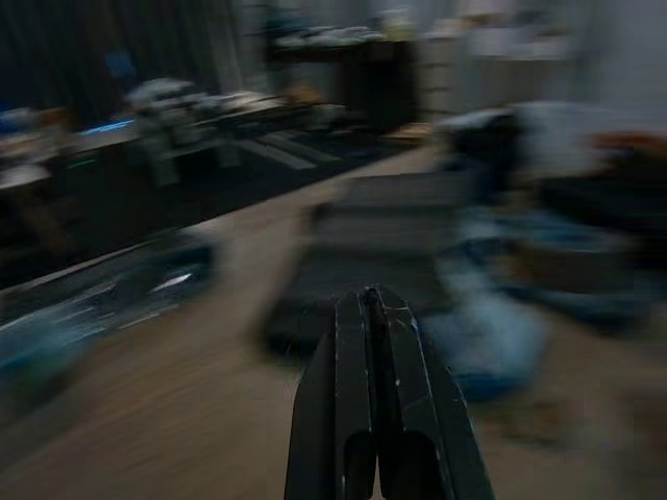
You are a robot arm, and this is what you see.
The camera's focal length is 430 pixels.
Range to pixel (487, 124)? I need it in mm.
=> Estimated at 495 mm.
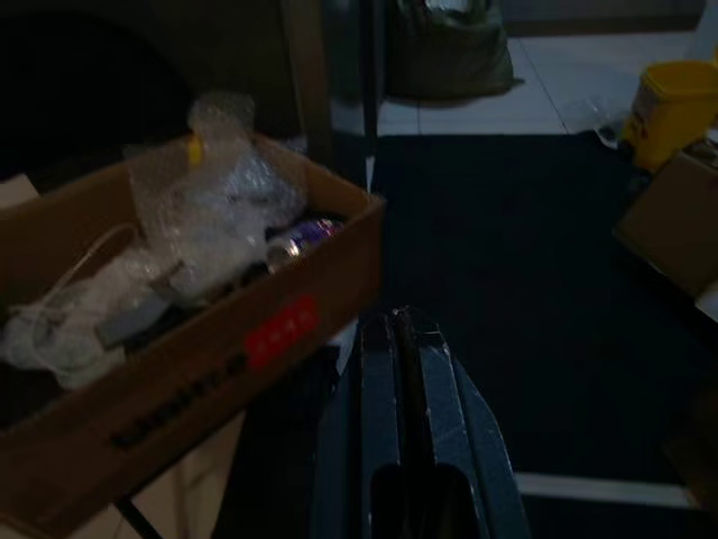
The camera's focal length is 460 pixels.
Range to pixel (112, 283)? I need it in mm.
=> Estimated at 542 mm.
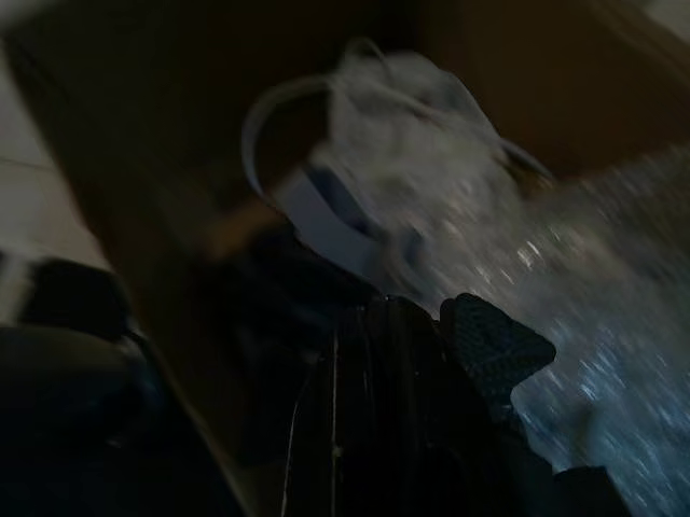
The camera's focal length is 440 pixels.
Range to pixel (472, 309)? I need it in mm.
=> Estimated at 102 mm.
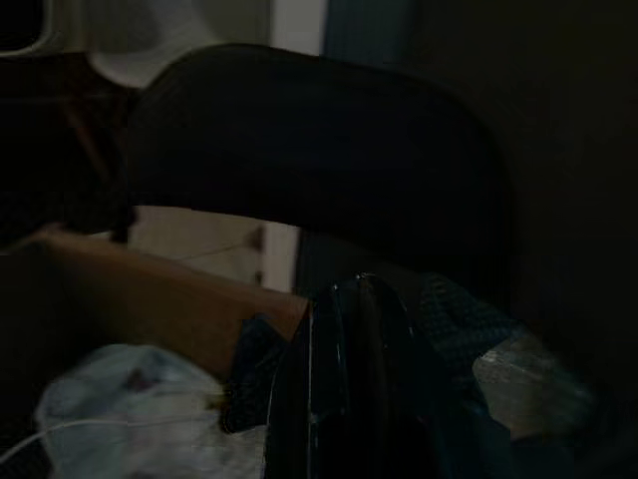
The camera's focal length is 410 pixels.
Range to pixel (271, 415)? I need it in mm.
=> Estimated at 72 mm.
